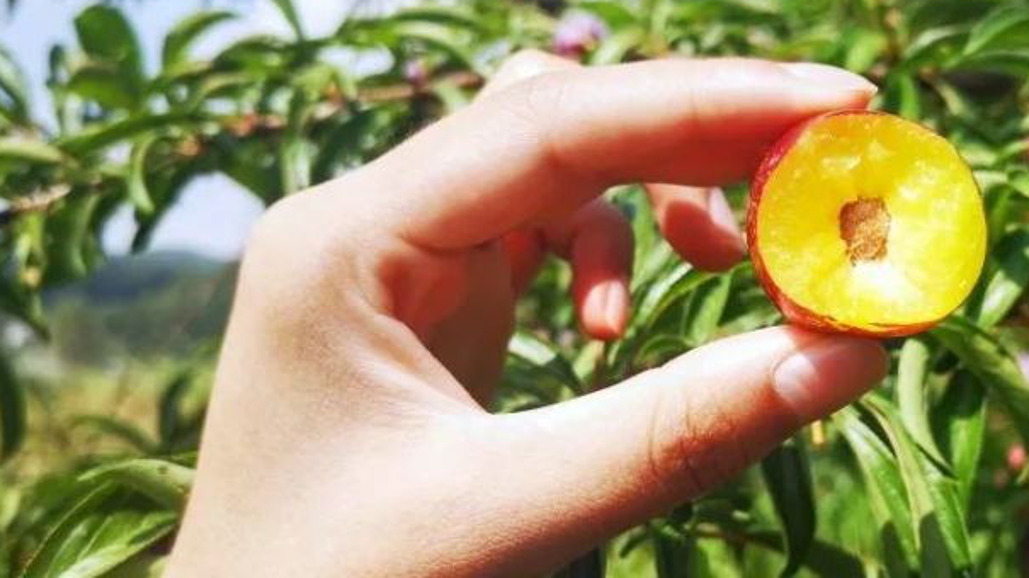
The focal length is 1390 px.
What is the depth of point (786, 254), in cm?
19.6
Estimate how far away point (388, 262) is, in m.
0.20
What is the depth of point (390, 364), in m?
0.19
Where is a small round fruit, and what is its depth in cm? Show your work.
Location: (866, 225)
Opposite edges: (750, 187), (983, 264)
Apparent span = sqrt((983 - 750)^2 + (264 - 187)^2) = 245 px
Real span: about 3.5 cm
Distance from the camera = focal length * real span / apparent span = 1390 * 3.5 / 245 = 19.9 cm
